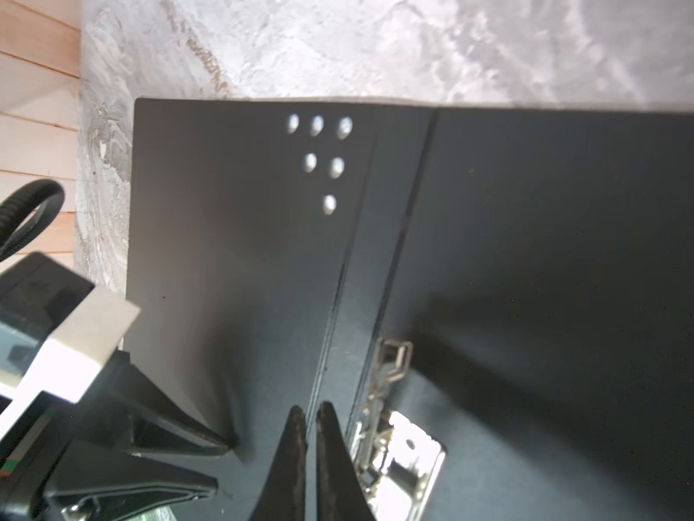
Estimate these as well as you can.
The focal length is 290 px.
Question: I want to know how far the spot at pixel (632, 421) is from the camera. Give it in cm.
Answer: 8.4 cm

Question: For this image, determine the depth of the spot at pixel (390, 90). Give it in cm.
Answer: 11.1 cm

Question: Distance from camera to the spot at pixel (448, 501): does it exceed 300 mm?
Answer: No

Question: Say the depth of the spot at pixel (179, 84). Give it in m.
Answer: 0.187 m

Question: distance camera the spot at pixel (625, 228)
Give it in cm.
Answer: 8.2 cm

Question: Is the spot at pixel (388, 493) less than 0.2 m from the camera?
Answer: Yes

